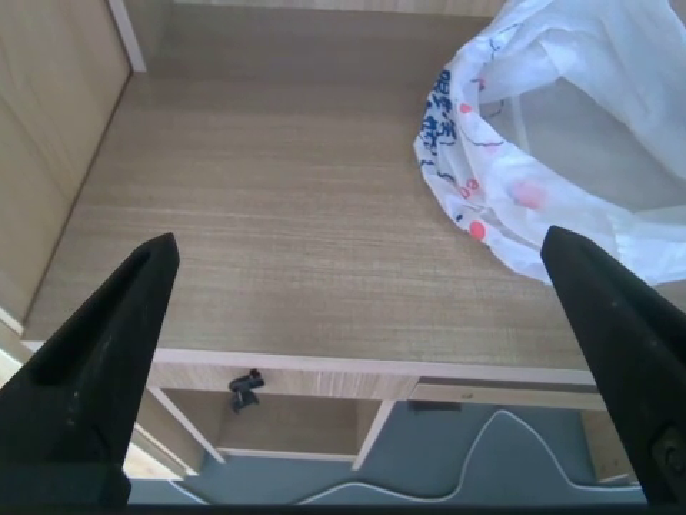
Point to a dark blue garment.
I can't answer that: there isn't a dark blue garment in the photo.
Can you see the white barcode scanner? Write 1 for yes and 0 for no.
0
Find the counter. Give the pixel, then the depth in centimetres.
(285, 186), 44.1 cm
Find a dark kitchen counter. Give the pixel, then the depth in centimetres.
I can't spot any dark kitchen counter.
Which is further into the scene, point (675, 149) or point (36, 475)?
It's point (675, 149).
